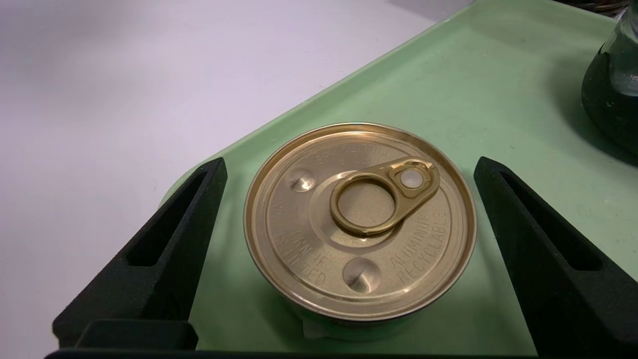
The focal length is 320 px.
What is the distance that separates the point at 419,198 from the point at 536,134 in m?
0.100

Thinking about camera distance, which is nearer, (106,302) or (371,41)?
(106,302)

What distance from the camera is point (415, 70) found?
0.591ft

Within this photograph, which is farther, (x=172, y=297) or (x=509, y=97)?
(x=509, y=97)

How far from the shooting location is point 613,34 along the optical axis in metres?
0.129

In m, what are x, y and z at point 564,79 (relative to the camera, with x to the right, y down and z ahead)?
(0.129, -0.054, 0.170)

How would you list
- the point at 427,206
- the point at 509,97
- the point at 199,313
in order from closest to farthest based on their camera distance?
1. the point at 427,206
2. the point at 199,313
3. the point at 509,97

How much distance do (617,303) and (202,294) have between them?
11.3cm

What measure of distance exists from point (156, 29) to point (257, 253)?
21.3 cm

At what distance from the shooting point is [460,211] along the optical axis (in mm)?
84

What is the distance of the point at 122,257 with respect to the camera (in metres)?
0.074

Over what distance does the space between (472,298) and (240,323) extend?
0.078 m

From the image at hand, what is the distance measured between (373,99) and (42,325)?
164 mm

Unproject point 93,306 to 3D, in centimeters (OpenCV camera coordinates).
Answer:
(-4.5, 2.4, 6.3)

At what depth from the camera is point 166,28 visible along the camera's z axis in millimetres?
222

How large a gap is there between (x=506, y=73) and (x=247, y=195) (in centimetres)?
16.0

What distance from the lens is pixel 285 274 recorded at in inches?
3.03

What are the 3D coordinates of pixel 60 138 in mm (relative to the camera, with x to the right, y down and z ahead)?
(-135, -22, 165)

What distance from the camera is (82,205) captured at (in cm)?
13.9

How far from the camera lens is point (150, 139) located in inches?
6.27

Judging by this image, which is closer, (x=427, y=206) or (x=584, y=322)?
(x=584, y=322)

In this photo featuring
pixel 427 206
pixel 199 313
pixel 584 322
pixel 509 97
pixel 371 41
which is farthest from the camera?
pixel 371 41

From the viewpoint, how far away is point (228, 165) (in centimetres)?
14.4
